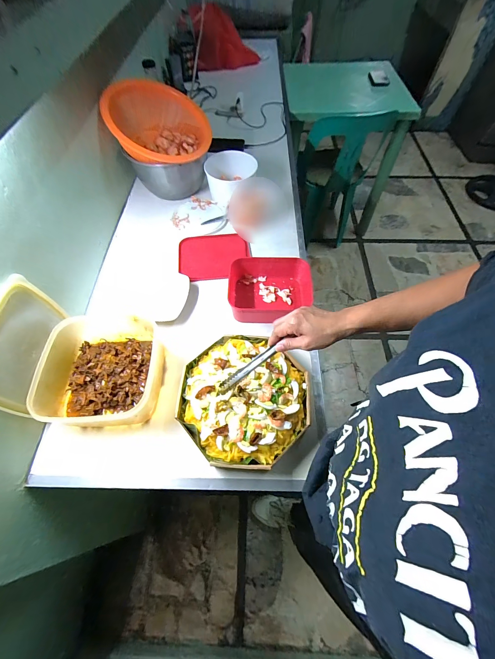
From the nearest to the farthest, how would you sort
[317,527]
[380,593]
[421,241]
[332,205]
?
1. [380,593]
2. [317,527]
3. [421,241]
4. [332,205]

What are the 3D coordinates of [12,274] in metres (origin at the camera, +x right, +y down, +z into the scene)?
(-0.408, -0.096, 0.474)

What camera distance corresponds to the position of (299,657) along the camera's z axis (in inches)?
34.33

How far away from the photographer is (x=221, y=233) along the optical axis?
32.49 inches

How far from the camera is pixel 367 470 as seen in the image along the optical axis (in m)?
0.242

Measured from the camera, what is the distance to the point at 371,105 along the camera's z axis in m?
1.179

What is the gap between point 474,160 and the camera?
202.1cm

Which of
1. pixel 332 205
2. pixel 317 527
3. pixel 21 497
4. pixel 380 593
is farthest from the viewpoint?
pixel 332 205

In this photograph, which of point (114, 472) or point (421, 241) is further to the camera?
point (421, 241)

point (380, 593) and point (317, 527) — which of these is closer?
point (380, 593)

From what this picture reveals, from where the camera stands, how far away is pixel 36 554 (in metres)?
0.518

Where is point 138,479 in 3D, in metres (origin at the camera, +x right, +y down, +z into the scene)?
(-0.200, 0.276, 0.499)

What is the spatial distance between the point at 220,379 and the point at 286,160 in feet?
3.021

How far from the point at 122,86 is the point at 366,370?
1.436m

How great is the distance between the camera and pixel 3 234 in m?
0.469

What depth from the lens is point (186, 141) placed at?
878mm

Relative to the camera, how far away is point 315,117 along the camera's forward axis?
3.936 ft

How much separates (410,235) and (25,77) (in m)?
1.949

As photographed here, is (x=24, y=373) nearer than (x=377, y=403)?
No

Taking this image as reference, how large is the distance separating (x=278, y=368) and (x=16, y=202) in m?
0.576

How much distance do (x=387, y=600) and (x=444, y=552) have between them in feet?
0.164

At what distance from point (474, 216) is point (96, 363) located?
2333 mm

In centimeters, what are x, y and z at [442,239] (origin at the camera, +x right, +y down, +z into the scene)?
(126.0, -58.1, 176.0)
